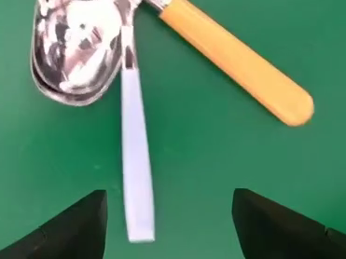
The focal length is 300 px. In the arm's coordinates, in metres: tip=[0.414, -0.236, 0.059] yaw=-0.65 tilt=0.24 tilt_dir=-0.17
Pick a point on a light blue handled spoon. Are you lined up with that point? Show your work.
Light blue handled spoon: at (131, 159)
Going straight down, the gripper lands at: (143, 171)
Gap right in the picture ~ -0.006 m
Gap up in the picture ~ 0.007 m
Picture right, in the arm's axes = (cos(yaw), sin(yaw)) = (cos(-0.65), sin(-0.65)) = (0.796, -0.605)
Picture up, in the arm's axes = (-sin(yaw), cos(yaw)) = (0.605, 0.796)
Move = gap right * picture right + gap up * picture up = -0.006 * (0.796, -0.605) + 0.007 * (0.605, 0.796) = (-0.001, 0.009) m
New position = tip + move = (0.414, -0.236) + (-0.001, 0.009) = (0.413, -0.227) m
Distance to move = sqrt((-0.001)**2 + 0.009**2) = 0.009 m
Lined up (within 0.02 m)? 0.009 < 0.02, so yes
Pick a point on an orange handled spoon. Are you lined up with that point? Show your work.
Orange handled spoon: at (231, 56)
Going straight down, the gripper lands at: (143, 171)
Gap right in the picture ~ 0.044 m
Gap up in the picture ~ 0.055 m
Picture right, in the arm's axes = (cos(yaw), sin(yaw)) = (cos(-0.65), sin(-0.65)) = (0.796, -0.605)
Picture up, in the arm's axes = (-sin(yaw), cos(yaw)) = (0.605, 0.796)
Move = gap right * picture right + gap up * picture up = 0.044 * (0.796, -0.605) + 0.055 * (0.605, 0.796) = (0.068, 0.017) m
New position = tip + move = (0.414, -0.236) + (0.068, 0.017) = (0.482, -0.219) m
Distance to move = sqrt(0.068**2 + 0.017**2) = 0.070 m
Lined up (within 0.02 m)? 0.070 >= 0.02, so no
